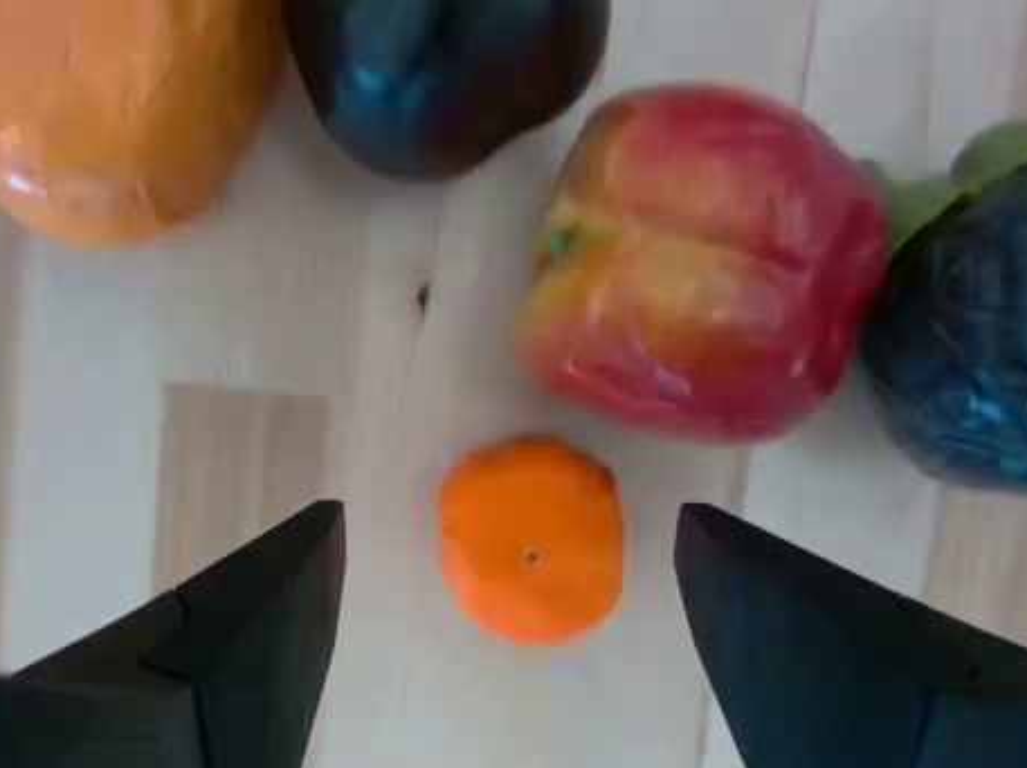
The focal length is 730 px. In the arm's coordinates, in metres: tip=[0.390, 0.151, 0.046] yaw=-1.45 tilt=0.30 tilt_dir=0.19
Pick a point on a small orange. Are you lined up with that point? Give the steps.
Small orange: at (529, 513)
Spot straight below the gripper: (505, 490)
Gap right in the image ≈ 0.005 m
Gap up in the image ≈ -0.004 m
Image right, in the arm's axes = (cos(yaw), sin(yaw)) = (cos(-1.45), sin(-1.45)) = (0.121, -0.993)
Image up, in the arm's axes = (-sin(yaw), cos(yaw)) = (0.993, 0.121)
Move = gap right × image right + gap up × image up = 0.005 × (0.121, -0.993) + (-0.004) × (0.993, 0.121) = (-0.003, -0.005) m
New position = tip + move = (0.390, 0.151) + (-0.003, -0.005) = (0.387, 0.146) m
Distance to move = √((-0.003)² + (-0.005)²) = 0.006 m
Lined up (within 0.02 m)? 0.006 < 0.02, so yes
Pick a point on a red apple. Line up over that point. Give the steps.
Red apple: at (715, 236)
Spot straight below the gripper: (505, 490)
Gap right in the image ≈ 0.031 m
Gap up in the image ≈ 0.045 m
Image right, in the arm's axes = (cos(yaw), sin(yaw)) = (cos(-1.45), sin(-1.45)) = (0.121, -0.993)
Image up, in the arm's axes = (-sin(yaw), cos(yaw)) = (0.993, 0.121)
Move = gap right × image right + gap up × image up = 0.031 × (0.121, -0.993) + 0.045 × (0.993, 0.121) = (0.048, -0.025) m
New position = tip + move = (0.390, 0.151) + (0.048, -0.025) = (0.438, 0.126) m
Distance to move = √(0.048² + (-0.025)²) = 0.054 m
Lined up to begin with (within 0.02 m)? 0.054 ≥ 0.02, so no
